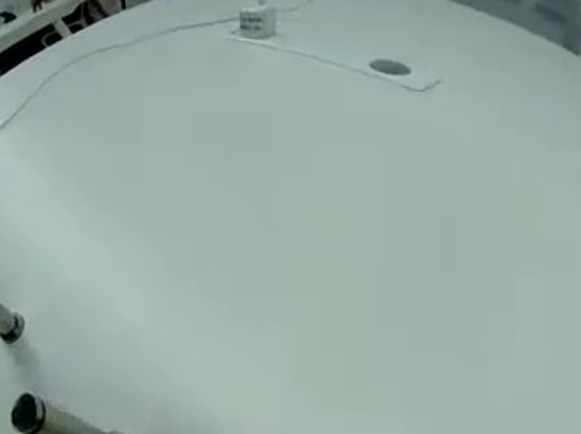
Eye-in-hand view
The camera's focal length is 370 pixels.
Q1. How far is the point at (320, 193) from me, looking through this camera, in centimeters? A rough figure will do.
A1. The camera is 21 centimeters from the point at (320, 193).

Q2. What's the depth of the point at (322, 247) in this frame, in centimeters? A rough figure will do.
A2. Its depth is about 18 centimeters.

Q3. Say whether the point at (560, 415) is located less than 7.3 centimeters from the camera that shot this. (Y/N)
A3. N

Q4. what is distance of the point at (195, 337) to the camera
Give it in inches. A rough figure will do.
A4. Close to 6 inches.

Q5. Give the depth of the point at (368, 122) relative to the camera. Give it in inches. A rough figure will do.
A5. The point at (368, 122) sits about 10 inches away.

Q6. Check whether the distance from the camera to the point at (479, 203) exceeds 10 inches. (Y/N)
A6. N

